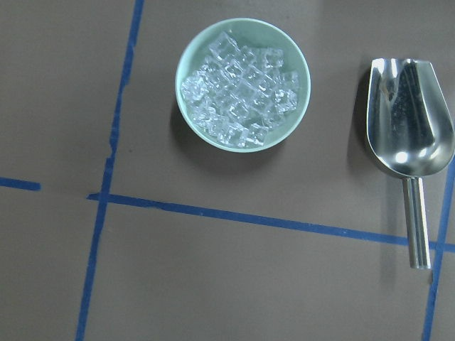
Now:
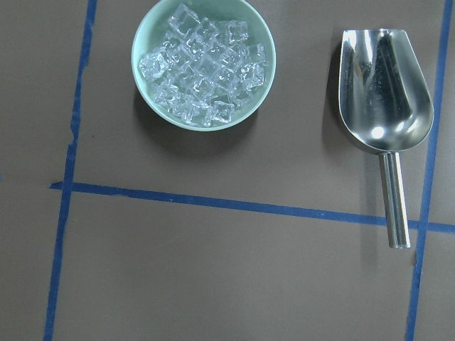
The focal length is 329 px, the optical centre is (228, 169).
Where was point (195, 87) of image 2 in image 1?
[231, 110]
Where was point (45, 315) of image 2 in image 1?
[78, 319]
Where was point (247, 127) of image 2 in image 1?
[276, 148]
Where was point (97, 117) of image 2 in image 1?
[135, 133]
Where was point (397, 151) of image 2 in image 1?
[420, 177]
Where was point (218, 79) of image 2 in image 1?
[253, 103]
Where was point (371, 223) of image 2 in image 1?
[391, 242]
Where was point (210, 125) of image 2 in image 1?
[244, 146]
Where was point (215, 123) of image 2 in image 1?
[249, 144]
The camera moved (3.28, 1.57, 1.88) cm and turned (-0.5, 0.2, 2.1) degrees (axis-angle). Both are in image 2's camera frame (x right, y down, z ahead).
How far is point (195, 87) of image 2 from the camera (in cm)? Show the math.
Match in image 1: (231, 110)
Lens distortion: small
Corrected for the turn = (231, 110) rotated by (0.5, -0.2, -2.1) degrees = (228, 107)
Parallax in x = 228 - 195 = 33 px
Pixels from centre = 228 - 228 = 0 px
Depth = (focal length * move right - pixels from centre * move ahead) / parallax = (329 * 3.28 - 0 * 1.88) / 33 = (1079.12 - 0) / 33 = 1079.12 / 33 = 32.7 cm
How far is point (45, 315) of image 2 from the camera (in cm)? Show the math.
Match in image 1: (78, 319)
Lens distortion: small
Corrected for the turn = (78, 319) rotated by (0.5, -0.2, -2.1) degrees = (83, 321)
Parallax in x = 83 - 45 = 38 px
Pixels from centre = 83 - 228 = -145 px
Depth = (focal length * move right - pixels from centre * move ahead) / parallax = (329 * 3.28 - (-145) * 1.88) / 38 = (1079.12 - (-272.6)) / 38 = 1351.72 / 38 = 35.6 cm
